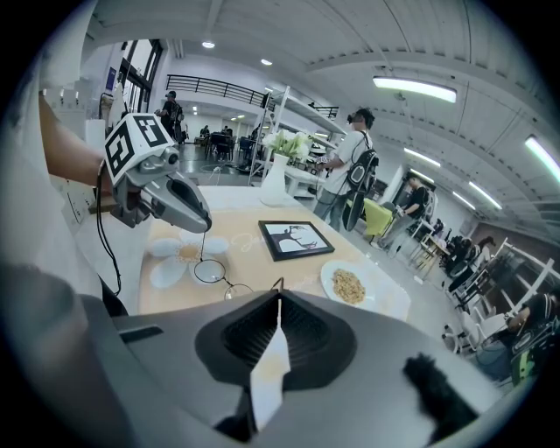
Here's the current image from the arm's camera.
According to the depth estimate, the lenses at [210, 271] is 23.2 cm from the camera.
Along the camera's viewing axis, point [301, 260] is 33.4 cm out.
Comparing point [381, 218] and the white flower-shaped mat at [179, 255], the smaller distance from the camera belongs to the white flower-shaped mat at [179, 255].
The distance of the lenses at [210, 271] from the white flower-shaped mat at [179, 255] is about 8.2 cm.
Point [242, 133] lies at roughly 441.3 cm from the camera.
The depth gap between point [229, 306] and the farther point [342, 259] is 30.9 cm.
